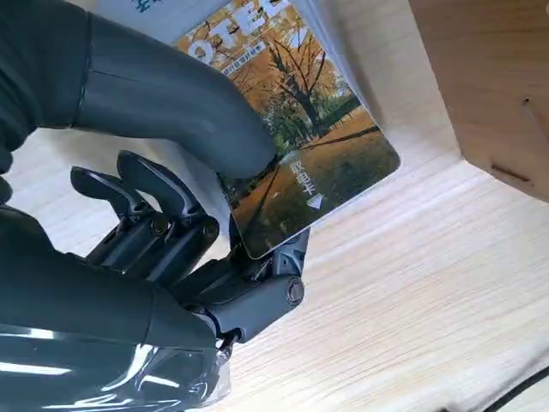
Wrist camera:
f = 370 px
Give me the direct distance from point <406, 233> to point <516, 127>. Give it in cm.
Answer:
9.0cm
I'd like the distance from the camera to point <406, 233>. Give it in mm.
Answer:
219mm
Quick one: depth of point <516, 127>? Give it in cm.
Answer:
14.3cm
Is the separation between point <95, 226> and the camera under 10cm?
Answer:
no
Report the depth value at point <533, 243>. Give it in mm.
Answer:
240mm
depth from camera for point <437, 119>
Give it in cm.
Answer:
19.2cm
